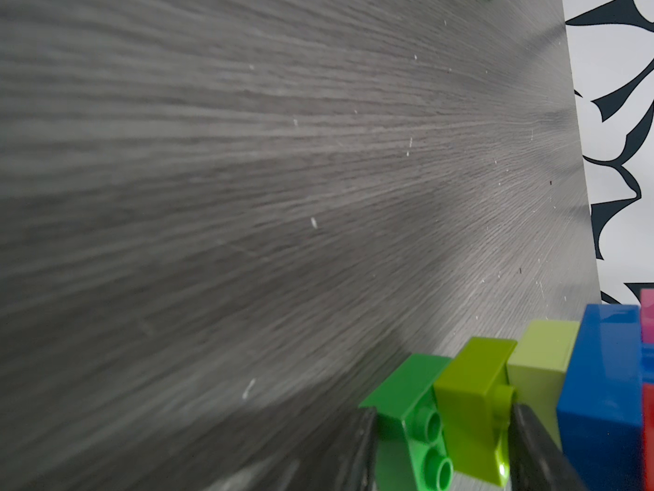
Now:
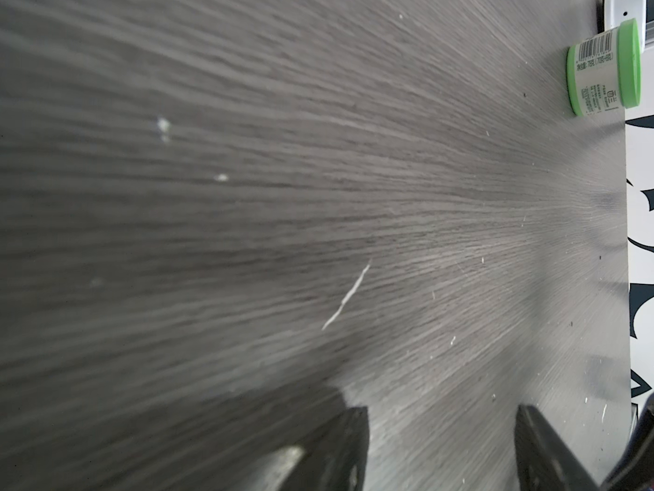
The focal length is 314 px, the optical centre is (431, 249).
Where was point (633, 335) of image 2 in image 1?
[599, 257]
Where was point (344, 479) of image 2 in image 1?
on the gripper
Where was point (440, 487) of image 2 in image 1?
out of view
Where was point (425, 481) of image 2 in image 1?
out of view
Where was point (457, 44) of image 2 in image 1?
out of view
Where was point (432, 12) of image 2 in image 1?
out of view
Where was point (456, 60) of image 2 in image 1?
out of view
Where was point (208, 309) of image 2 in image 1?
out of view
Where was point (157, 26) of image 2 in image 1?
out of view
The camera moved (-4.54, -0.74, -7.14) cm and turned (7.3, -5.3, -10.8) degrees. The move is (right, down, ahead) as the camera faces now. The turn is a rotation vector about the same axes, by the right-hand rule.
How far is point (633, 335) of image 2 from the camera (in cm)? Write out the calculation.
Match in image 1: (599, 257)
Lens distortion: small
Corrected for the turn = (599, 257) rotated by (-7.3, 5.3, 10.8) degrees = (633, 336)
Disparity in y = 336 − 335 = 1 px, too small to triangulate
Depth by eye ≈ 66.6 cm
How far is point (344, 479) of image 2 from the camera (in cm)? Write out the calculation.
Match in image 1: it moves with the camera, so can't triangulate
Depth by eye ≈ 7.8 cm
